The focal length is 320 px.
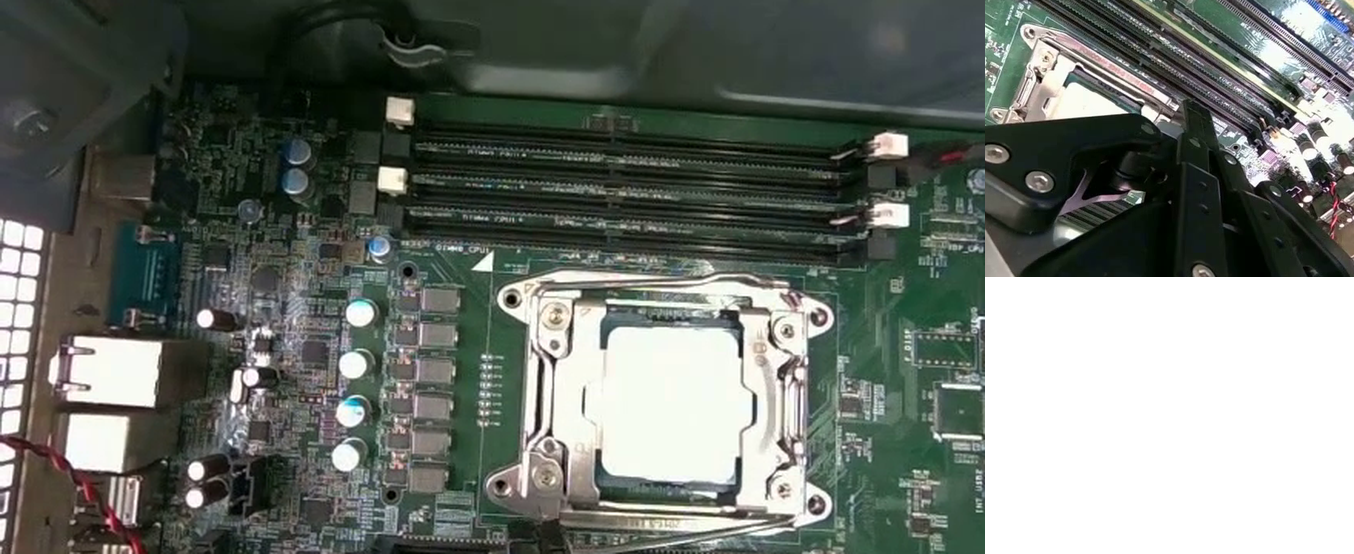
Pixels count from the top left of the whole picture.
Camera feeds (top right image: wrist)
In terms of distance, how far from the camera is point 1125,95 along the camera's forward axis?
0.557 ft

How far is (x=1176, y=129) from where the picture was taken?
0.442 feet

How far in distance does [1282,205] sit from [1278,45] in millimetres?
80

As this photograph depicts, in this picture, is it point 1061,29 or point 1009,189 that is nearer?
point 1009,189

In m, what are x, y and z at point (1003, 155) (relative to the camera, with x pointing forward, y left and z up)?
(0.074, 0.039, -0.004)

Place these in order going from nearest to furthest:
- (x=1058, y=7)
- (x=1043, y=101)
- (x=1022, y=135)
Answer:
(x=1022, y=135), (x=1058, y=7), (x=1043, y=101)

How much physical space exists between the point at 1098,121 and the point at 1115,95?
0.067 metres

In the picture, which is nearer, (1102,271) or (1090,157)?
(1102,271)

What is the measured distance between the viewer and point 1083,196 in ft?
0.330

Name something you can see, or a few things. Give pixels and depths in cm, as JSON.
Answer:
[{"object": "cpu", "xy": [1090, 101], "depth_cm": 16.8}]

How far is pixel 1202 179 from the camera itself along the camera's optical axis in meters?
0.095

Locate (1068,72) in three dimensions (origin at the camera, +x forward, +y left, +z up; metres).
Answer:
(0.160, 0.051, 0.033)

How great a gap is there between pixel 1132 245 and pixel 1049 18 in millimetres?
126

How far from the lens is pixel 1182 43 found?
0.154 meters

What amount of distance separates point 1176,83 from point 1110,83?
3.4 cm

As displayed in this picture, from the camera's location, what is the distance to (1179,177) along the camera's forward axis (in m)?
0.093

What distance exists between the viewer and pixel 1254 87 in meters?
0.164

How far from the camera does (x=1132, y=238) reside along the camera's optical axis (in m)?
0.073
